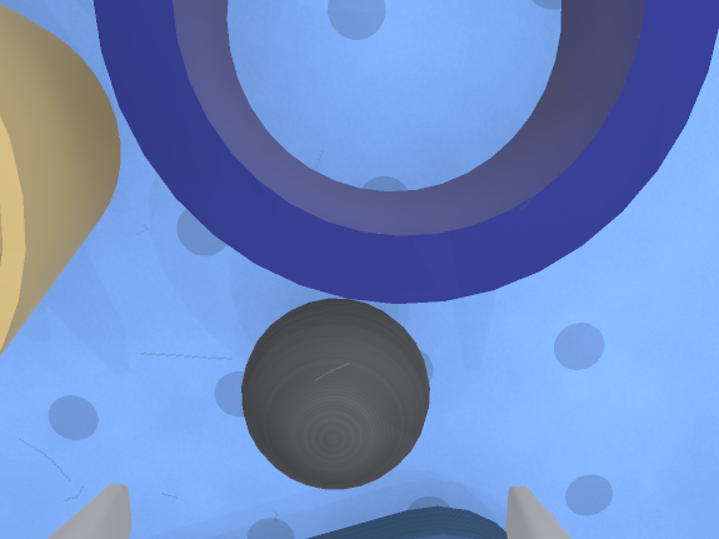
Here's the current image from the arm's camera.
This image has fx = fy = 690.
(1) Which object, the ball at [335, 394] or point [149, 328], has more distance to the camera?
A) point [149, 328]
B) the ball at [335, 394]
Solution: A)
(2) Which object, point [283, 105] or point [263, 155], has more distance to the camera?
A) point [283, 105]
B) point [263, 155]
Solution: A)
(3) Which object, point [374, 64] or point [154, 463], has more distance to the camera?
A) point [154, 463]
B) point [374, 64]
Solution: A)
(4) Work out how far point [568, 352] is from the camera's viewpoint.
A) 179 mm
B) 103 mm
C) 59 mm
Solution: A)
(5) Range to point [544, 280]?
A) 174 mm
B) 251 mm
C) 120 mm
Solution: A)
